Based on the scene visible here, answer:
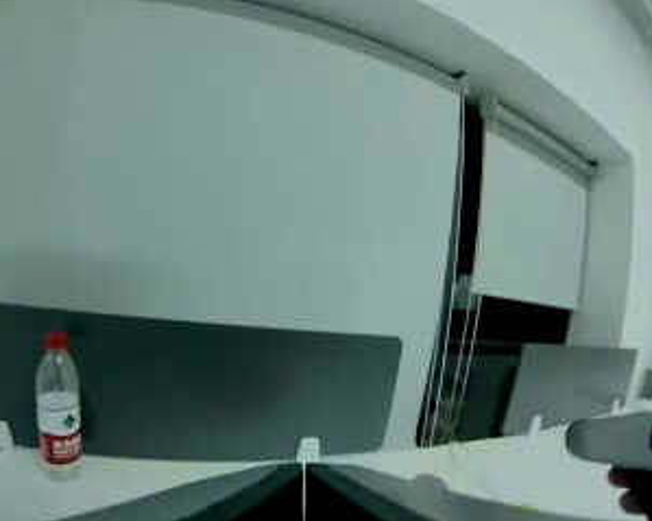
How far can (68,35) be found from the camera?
0.521 m

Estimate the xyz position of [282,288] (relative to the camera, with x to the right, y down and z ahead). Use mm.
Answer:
(-93, 60, 691)

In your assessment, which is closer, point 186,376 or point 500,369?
point 186,376

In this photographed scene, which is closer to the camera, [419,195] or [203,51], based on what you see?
[203,51]

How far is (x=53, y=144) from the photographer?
0.517 meters

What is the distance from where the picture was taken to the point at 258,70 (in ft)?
2.223

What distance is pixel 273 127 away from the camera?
2.259 feet

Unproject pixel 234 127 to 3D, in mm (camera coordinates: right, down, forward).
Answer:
(-189, -285, 657)

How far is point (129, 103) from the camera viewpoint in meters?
0.576

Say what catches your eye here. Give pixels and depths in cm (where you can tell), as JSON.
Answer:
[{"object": "grey partition", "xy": [208, 382], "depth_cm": 46.4}, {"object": "water bottle", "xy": [55, 404]}]

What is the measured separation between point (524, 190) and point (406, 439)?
35.92 inches

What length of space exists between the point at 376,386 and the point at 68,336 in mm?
515

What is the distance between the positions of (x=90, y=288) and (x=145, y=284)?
11.1cm

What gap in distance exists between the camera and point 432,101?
2.806 ft

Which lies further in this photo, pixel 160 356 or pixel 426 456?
pixel 426 456

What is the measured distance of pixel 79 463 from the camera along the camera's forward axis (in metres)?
0.349

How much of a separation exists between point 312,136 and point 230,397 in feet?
1.874

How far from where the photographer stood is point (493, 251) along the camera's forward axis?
1.005 m
